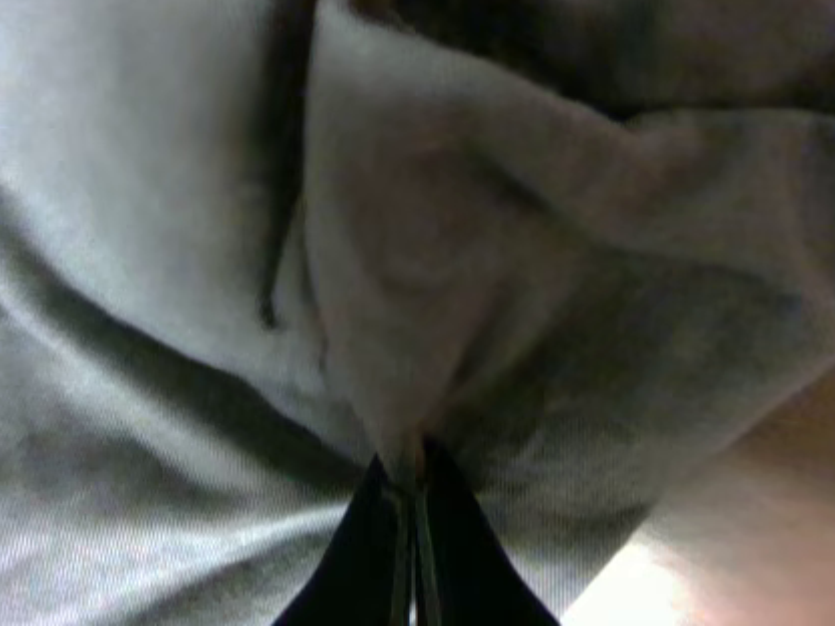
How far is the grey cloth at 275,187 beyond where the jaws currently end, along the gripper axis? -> Moving straight along its axis, the tool tip reaches the level of the grey cloth at 275,187 after 3.3cm.
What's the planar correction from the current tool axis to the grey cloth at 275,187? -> The alignment correction needed for the grey cloth at 275,187 in the end effector's frame is 2.2cm to the left and 3.7cm up.
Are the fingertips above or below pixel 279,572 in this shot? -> In the shot, the fingertips are above pixel 279,572.
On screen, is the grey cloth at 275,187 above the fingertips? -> Yes.
